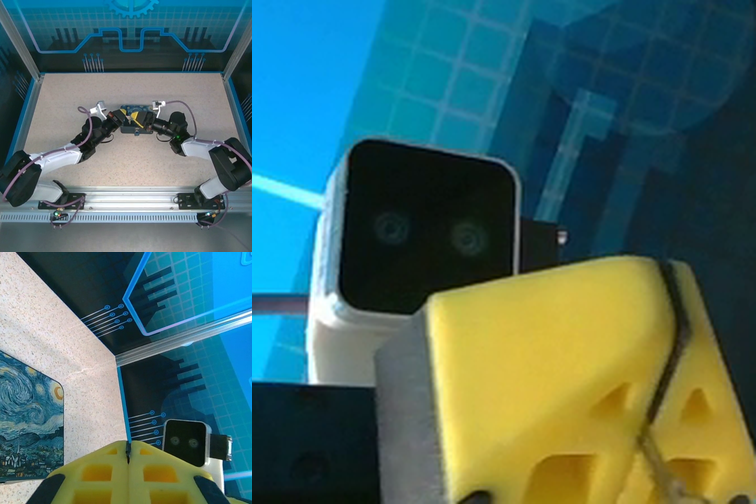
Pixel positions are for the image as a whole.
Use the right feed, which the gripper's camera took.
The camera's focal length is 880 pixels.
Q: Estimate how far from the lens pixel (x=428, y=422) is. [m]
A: 0.125
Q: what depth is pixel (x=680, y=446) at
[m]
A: 0.121
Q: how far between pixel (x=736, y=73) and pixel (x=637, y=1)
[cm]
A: 9.9
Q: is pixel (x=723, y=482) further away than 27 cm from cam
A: nope
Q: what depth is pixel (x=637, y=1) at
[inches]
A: 27.6
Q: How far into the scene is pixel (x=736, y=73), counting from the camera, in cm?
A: 70.2
